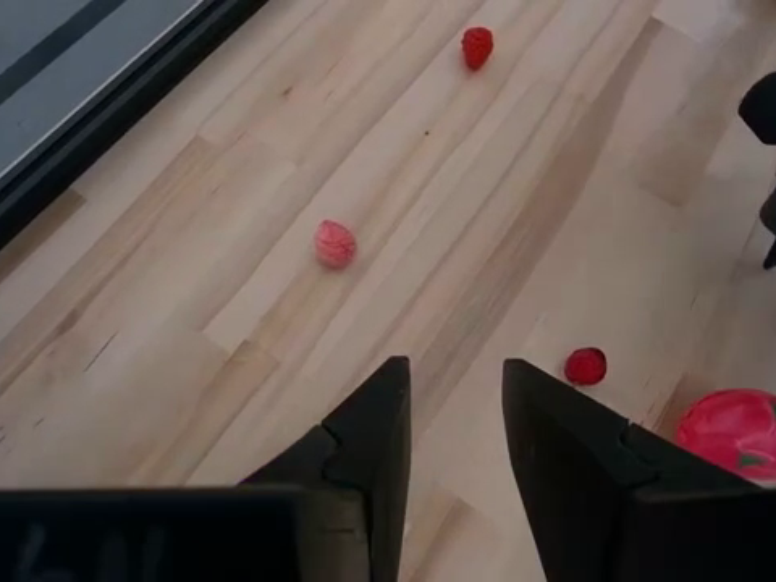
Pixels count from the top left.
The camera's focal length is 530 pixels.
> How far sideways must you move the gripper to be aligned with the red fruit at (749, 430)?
0.164 meters to the right to line up with the red fruit at (749, 430).
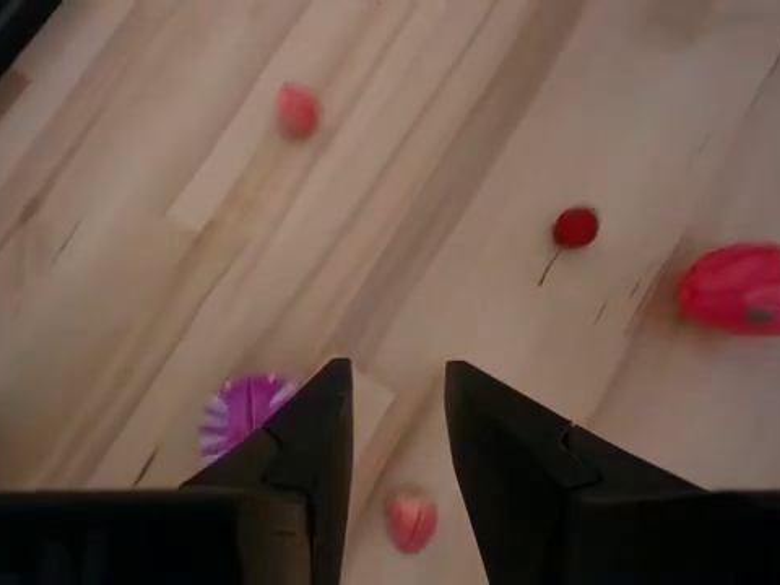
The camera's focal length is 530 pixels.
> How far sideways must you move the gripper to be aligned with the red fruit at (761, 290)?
0.181 meters to the right to line up with the red fruit at (761, 290).
